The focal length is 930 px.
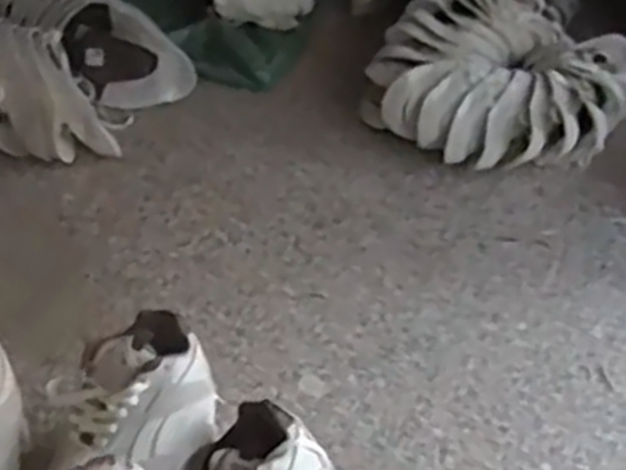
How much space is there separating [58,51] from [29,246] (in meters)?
0.35

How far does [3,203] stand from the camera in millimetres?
1251

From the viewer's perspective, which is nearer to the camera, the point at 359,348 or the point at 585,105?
the point at 359,348

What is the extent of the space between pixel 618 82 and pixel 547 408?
0.64m

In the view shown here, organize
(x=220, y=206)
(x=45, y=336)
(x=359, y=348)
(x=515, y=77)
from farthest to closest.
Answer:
(x=515, y=77) → (x=220, y=206) → (x=359, y=348) → (x=45, y=336)

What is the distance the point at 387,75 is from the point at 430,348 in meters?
0.55

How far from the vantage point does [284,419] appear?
2.844ft

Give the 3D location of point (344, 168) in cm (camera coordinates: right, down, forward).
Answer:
(4.9, -10.5, 145.9)

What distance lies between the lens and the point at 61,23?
4.605ft

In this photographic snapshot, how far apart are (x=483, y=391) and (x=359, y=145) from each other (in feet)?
1.64

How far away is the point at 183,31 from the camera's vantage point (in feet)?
5.22

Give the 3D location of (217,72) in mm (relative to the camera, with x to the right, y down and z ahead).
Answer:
(-163, -277, 1568)

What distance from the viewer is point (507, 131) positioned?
58.27 inches

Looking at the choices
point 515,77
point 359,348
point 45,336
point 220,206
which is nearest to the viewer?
point 45,336

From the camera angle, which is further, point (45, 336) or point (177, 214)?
point (177, 214)

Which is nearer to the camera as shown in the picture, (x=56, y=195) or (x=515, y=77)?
(x=56, y=195)

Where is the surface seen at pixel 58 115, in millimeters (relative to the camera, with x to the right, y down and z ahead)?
(-360, -169, 1287)

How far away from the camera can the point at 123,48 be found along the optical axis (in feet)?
4.73

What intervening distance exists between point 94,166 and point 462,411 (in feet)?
2.03

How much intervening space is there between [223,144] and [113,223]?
0.27 metres

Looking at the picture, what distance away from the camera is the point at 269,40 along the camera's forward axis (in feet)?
5.52

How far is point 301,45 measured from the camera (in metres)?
1.72

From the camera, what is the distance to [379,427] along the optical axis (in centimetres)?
109.3
